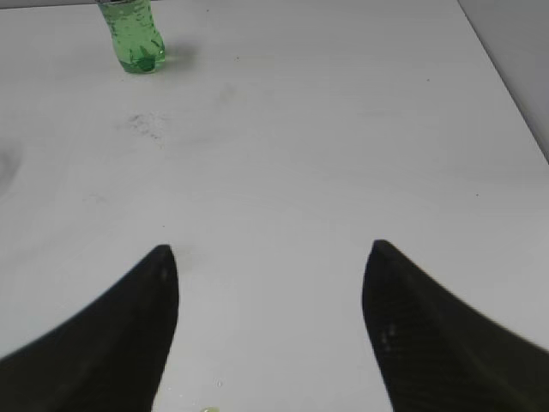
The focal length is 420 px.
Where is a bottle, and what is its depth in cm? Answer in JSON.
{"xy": [138, 43], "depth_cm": 50.4}
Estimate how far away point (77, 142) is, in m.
0.46
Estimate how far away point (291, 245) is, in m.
0.38
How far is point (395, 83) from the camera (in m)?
0.51
